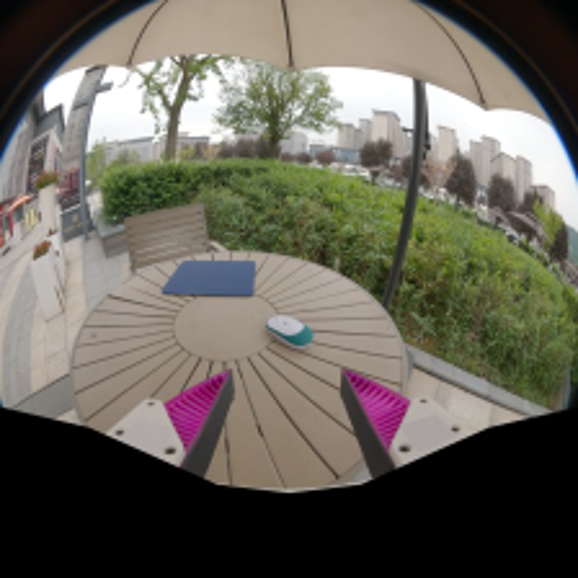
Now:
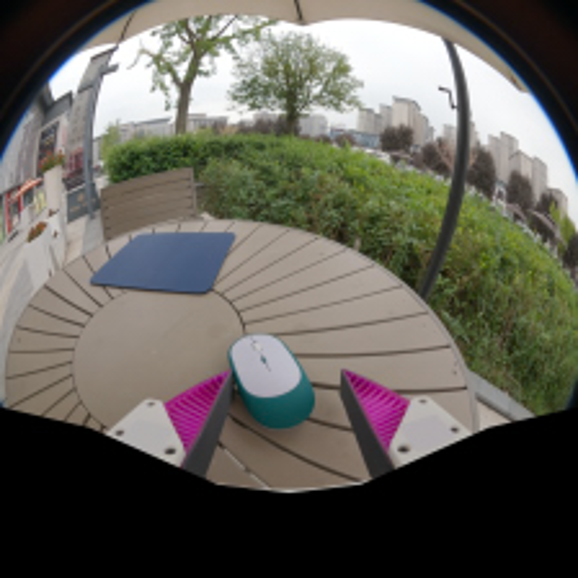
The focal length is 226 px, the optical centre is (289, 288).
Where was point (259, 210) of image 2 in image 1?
[249, 235]
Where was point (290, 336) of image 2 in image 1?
[299, 313]
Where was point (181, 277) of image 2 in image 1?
[232, 288]
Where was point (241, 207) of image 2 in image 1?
[233, 233]
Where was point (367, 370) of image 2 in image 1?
[338, 326]
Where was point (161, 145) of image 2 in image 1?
[155, 171]
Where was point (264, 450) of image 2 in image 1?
[296, 356]
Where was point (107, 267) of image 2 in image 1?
[171, 282]
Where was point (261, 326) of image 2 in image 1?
[285, 310]
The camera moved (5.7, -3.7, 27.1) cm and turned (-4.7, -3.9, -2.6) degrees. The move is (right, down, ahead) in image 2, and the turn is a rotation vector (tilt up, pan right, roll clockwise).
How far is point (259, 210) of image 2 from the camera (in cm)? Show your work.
In image 1: (249, 235)
Lens distortion: small
Corrected for the turn = (249, 235) rotated by (4.7, 3.9, 2.6) degrees = (267, 214)
Disparity in x = 267 - 259 = 8 px, too small to triangulate
Estimated depth: about 221.8 cm
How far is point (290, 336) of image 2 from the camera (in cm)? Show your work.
In image 1: (299, 313)
Lens distortion: small
Corrected for the turn = (299, 313) rotated by (4.7, 3.9, 2.6) degrees = (314, 295)
Disparity in y = 295 - 336 = -41 px
Pixels from centre = 295 - 288 = 7 px
Depth = (focal length * move down - pixels from centre * move ahead) / disparity = (226 * (-3.7) - 7 * 27.1) / (-41) = (-836.2 - 189.7) / (-41) = -1025.9 / (-41) = 25.0 cm
